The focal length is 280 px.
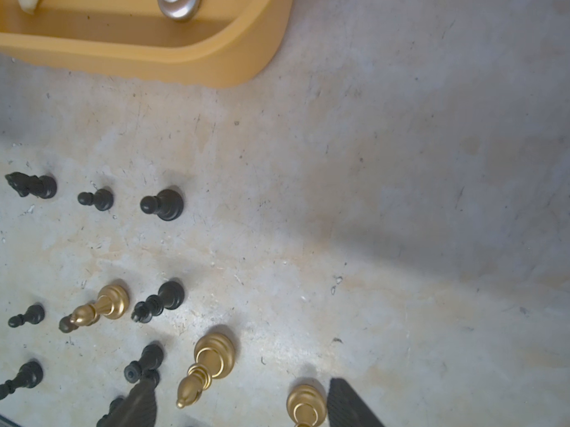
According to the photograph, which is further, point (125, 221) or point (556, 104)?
point (125, 221)

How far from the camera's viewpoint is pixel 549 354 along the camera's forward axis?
6.75 inches

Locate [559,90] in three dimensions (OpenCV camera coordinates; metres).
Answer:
(0.135, -0.057, 0.164)

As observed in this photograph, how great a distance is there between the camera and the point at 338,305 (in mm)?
182

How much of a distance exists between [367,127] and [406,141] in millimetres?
22

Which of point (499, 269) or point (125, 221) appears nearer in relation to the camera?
point (499, 269)

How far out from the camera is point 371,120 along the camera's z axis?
17.4 centimetres

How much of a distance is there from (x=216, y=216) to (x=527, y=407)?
207mm

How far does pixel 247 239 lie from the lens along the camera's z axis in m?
0.186

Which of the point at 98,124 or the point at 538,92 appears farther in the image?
the point at 98,124

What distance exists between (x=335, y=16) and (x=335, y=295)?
0.514 feet

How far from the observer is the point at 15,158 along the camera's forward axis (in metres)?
0.205

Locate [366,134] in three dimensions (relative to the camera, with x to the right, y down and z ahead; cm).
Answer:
(4.6, -4.3, 17.5)

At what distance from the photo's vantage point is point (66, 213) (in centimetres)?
20.2

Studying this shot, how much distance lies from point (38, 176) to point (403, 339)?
0.282 meters

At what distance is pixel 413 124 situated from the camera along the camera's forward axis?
0.172 metres

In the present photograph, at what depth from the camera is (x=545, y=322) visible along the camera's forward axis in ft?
0.560

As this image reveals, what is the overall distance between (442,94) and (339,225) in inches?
3.40

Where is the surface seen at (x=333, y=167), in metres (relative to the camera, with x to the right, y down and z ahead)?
(0.028, -0.026, 0.178)

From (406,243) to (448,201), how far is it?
1.22 inches

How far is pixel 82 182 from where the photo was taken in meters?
0.199
